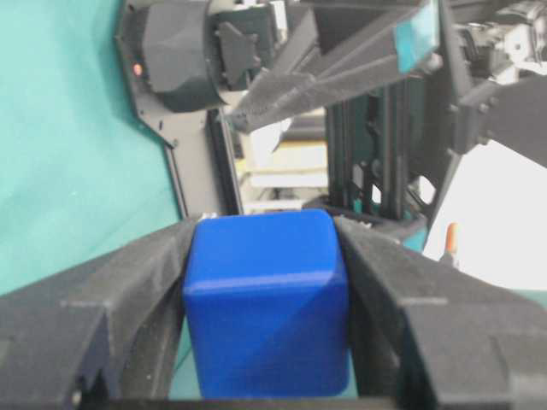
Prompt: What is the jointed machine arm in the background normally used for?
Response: Picking up and moving objects

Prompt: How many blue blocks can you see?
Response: There is one blue block.

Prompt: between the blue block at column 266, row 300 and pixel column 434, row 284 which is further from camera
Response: The blue block at column 266, row 300

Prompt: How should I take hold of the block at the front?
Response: Grip it gently by opposite sides

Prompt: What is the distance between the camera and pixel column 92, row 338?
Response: 8.5 cm

